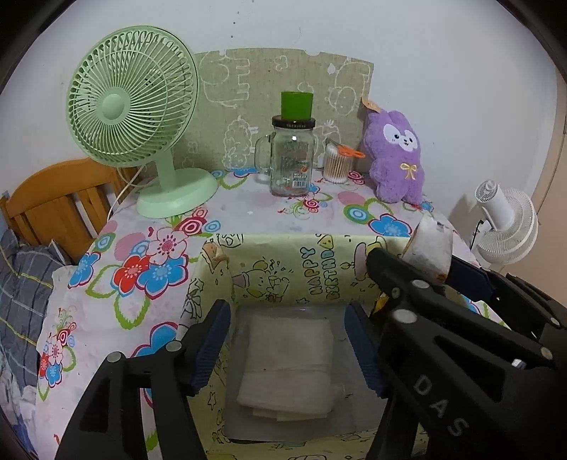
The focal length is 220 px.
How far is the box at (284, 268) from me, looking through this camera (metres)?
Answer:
Estimated at 0.173 metres.
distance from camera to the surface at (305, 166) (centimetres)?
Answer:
About 35.3 centimetres from the camera.
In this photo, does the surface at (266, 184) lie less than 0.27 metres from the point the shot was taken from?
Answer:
no
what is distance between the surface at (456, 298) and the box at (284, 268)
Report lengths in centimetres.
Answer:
It comes to 14.2 centimetres.
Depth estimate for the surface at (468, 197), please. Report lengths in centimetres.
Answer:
Roughly 58.2 centimetres from the viewpoint.
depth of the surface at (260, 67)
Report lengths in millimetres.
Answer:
Roughly 328 millimetres.
